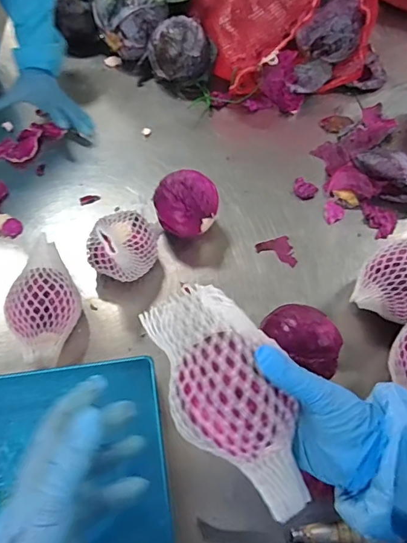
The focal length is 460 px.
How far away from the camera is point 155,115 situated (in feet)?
3.014

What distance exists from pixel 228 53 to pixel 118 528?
0.816m

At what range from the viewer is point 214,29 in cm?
94.6

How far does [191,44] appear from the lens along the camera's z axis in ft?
2.988

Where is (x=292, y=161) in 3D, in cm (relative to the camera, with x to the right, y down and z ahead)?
(17.3, -21.4, 88.6)

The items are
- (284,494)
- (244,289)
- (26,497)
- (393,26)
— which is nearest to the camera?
(26,497)

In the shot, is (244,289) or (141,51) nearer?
(244,289)

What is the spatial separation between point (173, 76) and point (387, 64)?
0.506 m

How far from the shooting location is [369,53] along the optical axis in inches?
40.04

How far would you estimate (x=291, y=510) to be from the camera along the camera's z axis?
368 millimetres

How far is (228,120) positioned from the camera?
940 mm

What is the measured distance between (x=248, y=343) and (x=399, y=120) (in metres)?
0.777

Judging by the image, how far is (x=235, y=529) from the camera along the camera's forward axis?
566 millimetres

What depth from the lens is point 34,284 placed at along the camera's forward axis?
60.8 cm

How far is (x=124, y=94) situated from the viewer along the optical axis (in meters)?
0.974

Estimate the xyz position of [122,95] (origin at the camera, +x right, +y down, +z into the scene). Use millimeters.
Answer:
(-177, -385, 975)

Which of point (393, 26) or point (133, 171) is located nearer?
point (133, 171)

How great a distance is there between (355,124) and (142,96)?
44.5 cm

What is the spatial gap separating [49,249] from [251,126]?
19.89 inches

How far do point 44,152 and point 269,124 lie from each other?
45.7 cm

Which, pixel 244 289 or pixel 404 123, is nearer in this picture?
pixel 244 289

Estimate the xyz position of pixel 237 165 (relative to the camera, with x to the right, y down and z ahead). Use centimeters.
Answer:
(6.5, -20.2, 86.9)

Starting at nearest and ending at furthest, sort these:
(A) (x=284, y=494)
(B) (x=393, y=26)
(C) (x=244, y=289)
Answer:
(A) (x=284, y=494), (C) (x=244, y=289), (B) (x=393, y=26)
